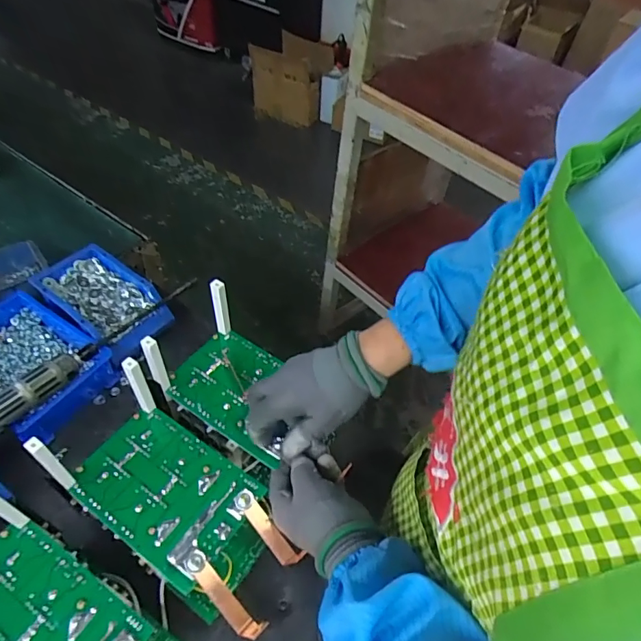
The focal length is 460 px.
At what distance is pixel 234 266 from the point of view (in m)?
1.89

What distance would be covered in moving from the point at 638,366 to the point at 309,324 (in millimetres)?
1475

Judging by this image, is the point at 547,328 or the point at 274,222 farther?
the point at 274,222

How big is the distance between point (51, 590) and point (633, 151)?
0.51 meters

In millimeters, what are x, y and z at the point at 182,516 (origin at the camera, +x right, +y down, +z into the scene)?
(-129, 184, 434)

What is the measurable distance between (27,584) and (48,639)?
49mm

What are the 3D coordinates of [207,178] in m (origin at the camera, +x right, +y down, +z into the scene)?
(-0.520, -0.656, 2.139)

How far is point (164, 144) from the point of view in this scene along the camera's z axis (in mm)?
2292

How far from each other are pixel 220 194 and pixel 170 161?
381 mm

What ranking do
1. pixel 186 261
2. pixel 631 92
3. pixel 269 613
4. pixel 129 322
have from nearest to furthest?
1. pixel 631 92
2. pixel 269 613
3. pixel 129 322
4. pixel 186 261

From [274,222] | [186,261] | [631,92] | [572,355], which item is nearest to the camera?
[572,355]

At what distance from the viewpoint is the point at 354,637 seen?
0.30 m

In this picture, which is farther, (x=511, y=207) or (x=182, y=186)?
(x=182, y=186)

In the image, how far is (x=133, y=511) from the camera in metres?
0.43

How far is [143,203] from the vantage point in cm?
194.9

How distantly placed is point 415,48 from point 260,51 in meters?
1.47

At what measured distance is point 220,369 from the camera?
53.5 cm

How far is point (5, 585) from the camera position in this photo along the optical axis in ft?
1.27

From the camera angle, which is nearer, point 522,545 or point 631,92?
point 522,545

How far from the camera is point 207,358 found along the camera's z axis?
1.788ft

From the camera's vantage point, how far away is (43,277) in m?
0.69

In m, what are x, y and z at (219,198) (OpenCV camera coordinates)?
(-0.439, -0.529, 2.016)

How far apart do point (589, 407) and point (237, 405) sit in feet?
1.30
